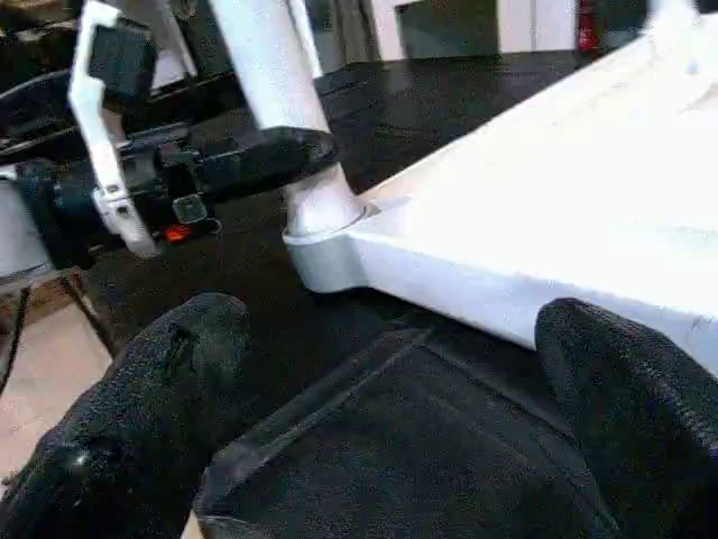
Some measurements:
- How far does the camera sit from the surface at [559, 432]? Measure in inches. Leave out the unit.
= 6.6
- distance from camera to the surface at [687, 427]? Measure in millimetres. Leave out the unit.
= 55
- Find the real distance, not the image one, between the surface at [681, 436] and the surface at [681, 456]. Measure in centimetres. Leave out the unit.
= 0.3
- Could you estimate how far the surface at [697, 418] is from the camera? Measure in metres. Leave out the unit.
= 0.055
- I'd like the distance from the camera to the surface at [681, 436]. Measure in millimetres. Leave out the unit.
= 55
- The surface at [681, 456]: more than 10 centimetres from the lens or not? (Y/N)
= N
